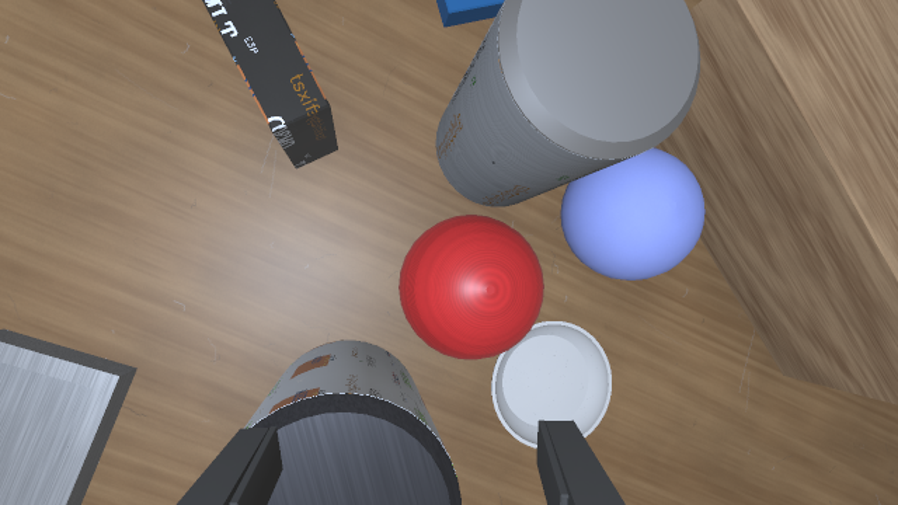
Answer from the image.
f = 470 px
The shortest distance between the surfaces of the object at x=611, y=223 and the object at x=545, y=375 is 3.1 cm.
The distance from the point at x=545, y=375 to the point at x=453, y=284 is 10.2 cm.
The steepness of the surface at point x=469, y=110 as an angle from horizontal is 90°.
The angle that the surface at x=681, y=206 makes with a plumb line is 82°.
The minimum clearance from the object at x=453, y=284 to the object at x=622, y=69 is 1.1 cm.
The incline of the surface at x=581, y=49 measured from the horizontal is 0°.
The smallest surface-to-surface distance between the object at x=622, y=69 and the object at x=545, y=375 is 6.4 cm.
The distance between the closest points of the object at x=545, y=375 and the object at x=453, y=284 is 1.1 cm.
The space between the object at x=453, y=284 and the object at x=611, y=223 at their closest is 2.2 cm.
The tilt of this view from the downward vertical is 11°.
